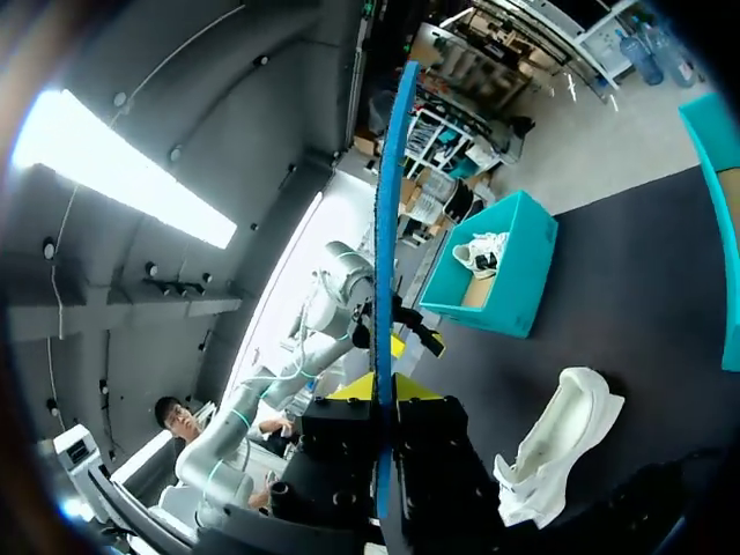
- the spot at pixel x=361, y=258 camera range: 0.51 m
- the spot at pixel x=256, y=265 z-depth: 4.46 m
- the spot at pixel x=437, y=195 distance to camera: 2.76 m
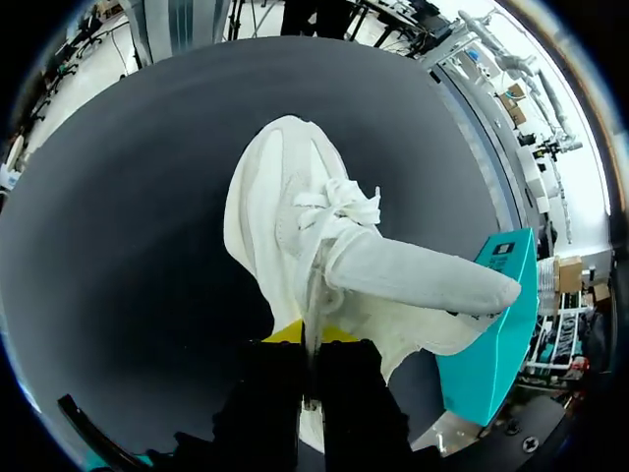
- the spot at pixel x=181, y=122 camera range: 0.21 m
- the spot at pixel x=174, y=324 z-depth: 0.18 m
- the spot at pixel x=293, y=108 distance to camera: 0.27 m
